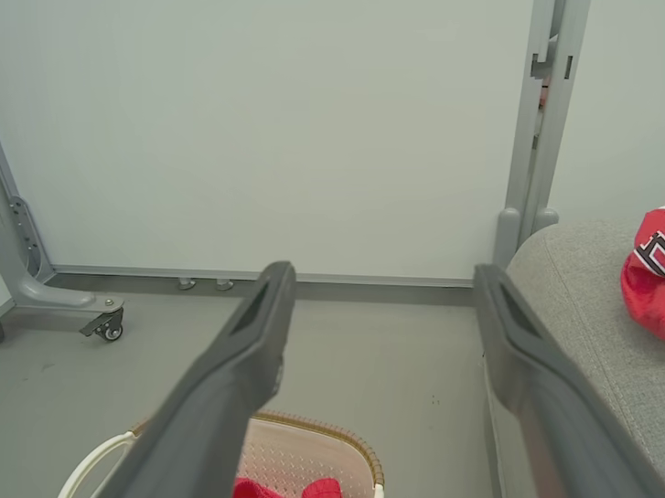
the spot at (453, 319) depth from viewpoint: 0.883 m
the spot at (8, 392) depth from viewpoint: 0.797 m
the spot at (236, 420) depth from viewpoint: 0.078 m
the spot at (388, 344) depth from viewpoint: 0.834 m
